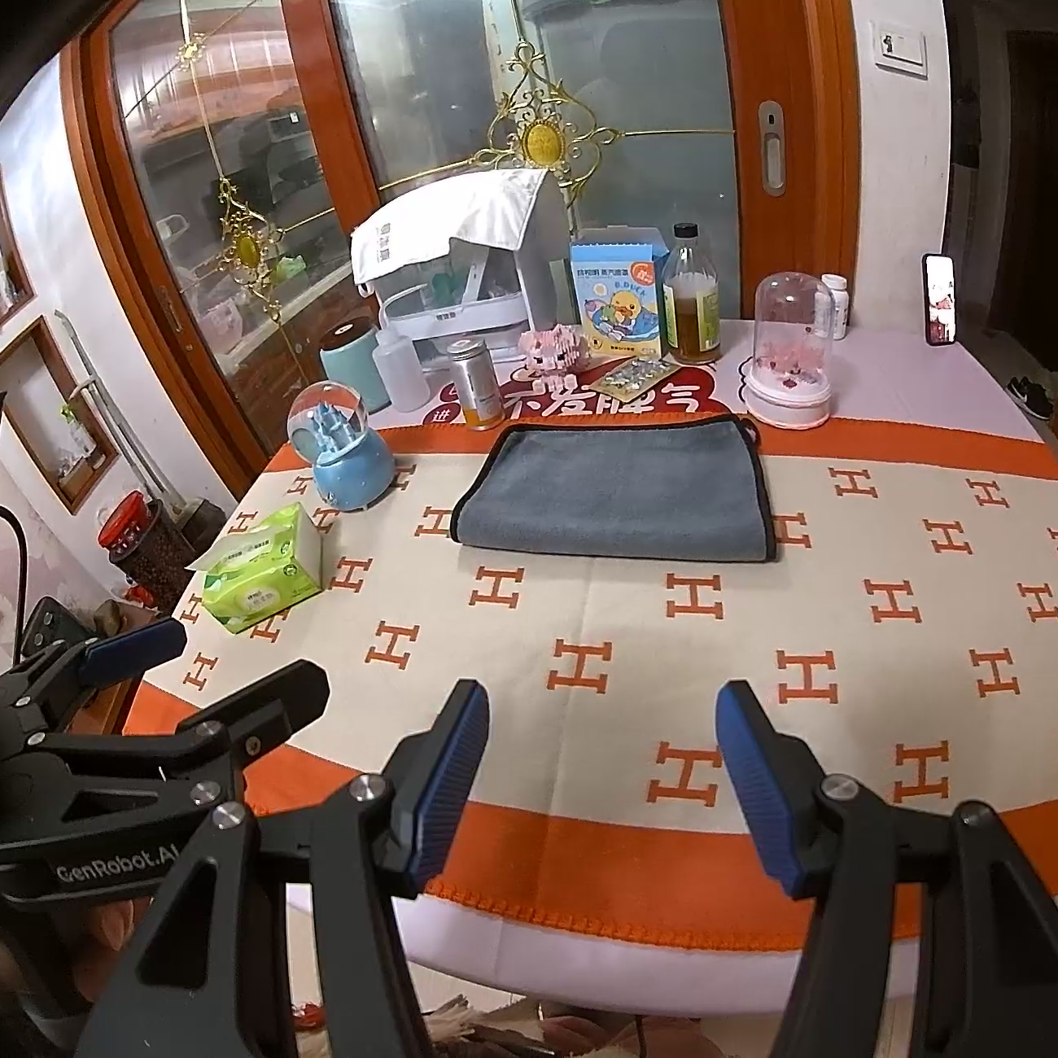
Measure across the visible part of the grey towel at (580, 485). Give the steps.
Physical span ~ 29.6 cm
Endpoints: (473, 484), (765, 489)
Apparent span = sqrt((765 - 473)**2 + (489 - 484)**2) = 292 px
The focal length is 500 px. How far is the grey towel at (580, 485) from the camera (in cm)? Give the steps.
Depth = focal length * physical span / apparent span = 500 * 29.6 / 292 = 50.7 cm
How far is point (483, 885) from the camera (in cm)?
27.7
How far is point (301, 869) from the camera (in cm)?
6.6
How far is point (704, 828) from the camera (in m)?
0.29
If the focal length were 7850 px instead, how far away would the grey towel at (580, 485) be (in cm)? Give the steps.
Depth = focal length * physical span / apparent span = 7850 * 29.6 / 292 = 795.8 cm
